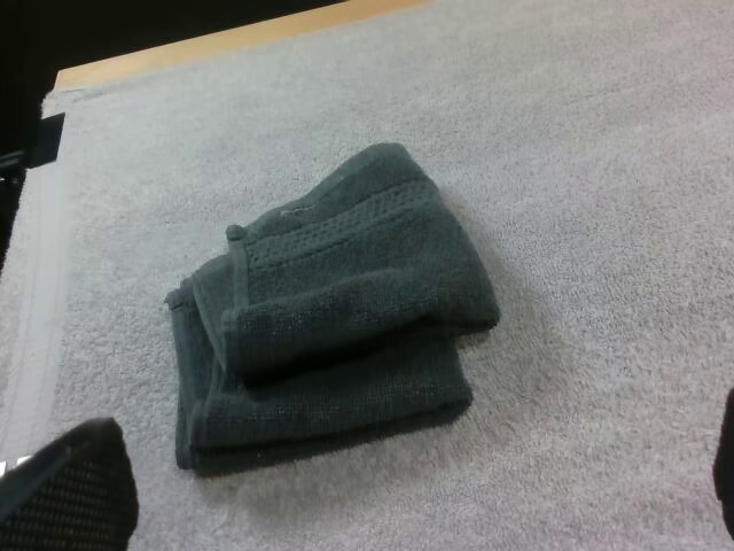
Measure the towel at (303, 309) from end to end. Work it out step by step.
Actual size ≈ 17.9 cm
Edge pixels: (175, 341), (482, 266)
Size in the image = √((482 - 175)² + (341 - 266)²) = 316 px
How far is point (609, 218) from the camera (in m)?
0.441
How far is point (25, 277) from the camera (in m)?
0.487
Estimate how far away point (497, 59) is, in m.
0.570
